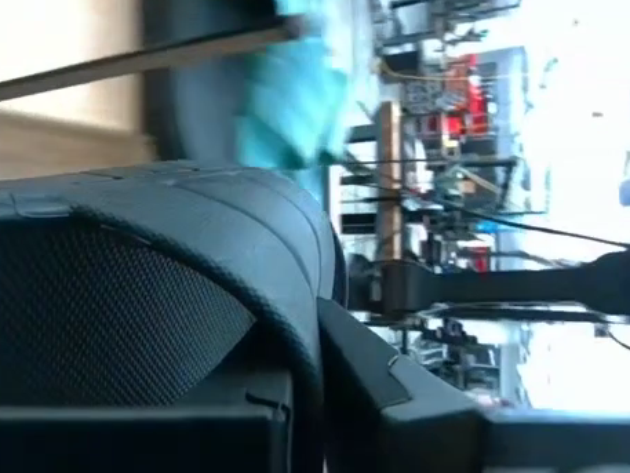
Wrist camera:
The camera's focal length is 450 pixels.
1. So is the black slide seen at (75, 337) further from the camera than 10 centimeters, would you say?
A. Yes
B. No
B. No
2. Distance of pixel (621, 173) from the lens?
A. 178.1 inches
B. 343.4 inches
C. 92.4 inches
A. 178.1 inches
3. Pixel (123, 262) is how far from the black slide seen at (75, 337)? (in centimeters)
1.8 centimeters
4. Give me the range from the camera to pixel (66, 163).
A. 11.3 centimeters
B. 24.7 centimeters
B. 24.7 centimeters
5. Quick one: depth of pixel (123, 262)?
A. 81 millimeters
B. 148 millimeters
A. 81 millimeters
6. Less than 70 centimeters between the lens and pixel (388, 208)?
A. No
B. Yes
A. No
